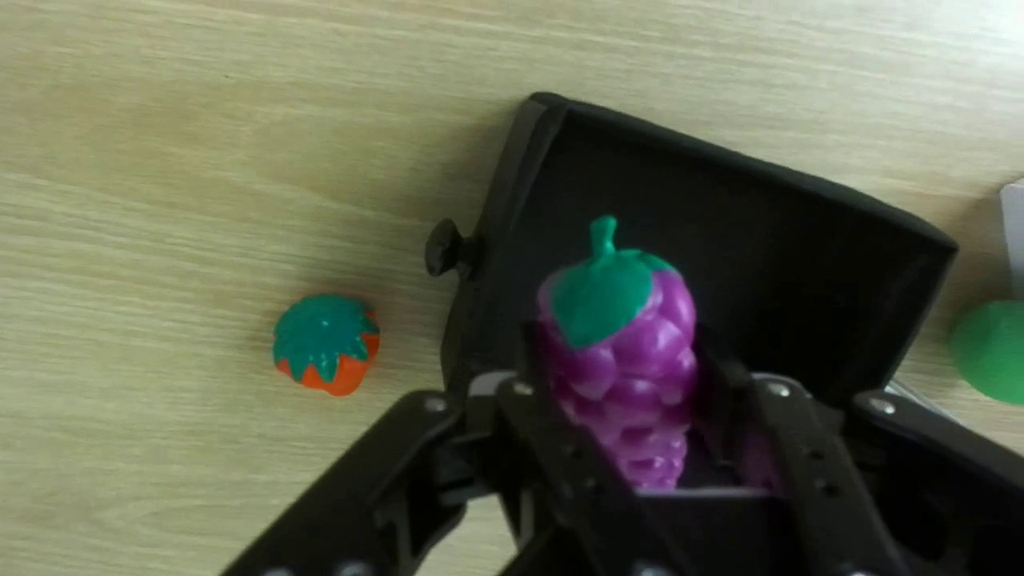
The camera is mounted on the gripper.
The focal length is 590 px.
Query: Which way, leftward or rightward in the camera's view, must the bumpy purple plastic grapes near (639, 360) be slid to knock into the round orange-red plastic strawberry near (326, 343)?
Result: leftward
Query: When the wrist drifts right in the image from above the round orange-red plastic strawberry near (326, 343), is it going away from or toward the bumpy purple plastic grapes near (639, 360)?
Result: toward
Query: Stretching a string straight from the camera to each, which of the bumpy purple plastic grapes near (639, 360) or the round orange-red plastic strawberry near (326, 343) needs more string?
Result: the round orange-red plastic strawberry
